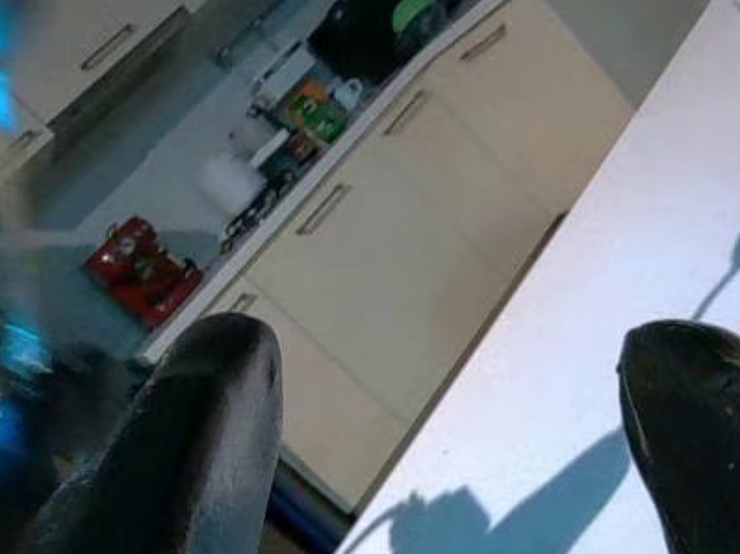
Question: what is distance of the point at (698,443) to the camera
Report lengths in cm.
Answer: 7.9 centimeters, roughly.

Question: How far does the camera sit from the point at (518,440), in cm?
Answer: 28.9 centimeters or so.

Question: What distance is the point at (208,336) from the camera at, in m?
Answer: 0.091 meters from the camera.

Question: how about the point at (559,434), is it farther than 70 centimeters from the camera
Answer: No.

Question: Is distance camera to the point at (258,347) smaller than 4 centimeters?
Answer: No.

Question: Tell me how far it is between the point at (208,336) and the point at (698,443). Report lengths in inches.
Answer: About 2.2 inches, straight-line.

